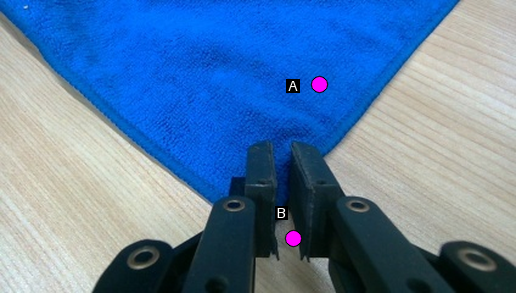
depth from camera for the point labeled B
~106 mm.
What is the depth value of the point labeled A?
~121 mm.
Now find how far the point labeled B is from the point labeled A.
~68 mm.
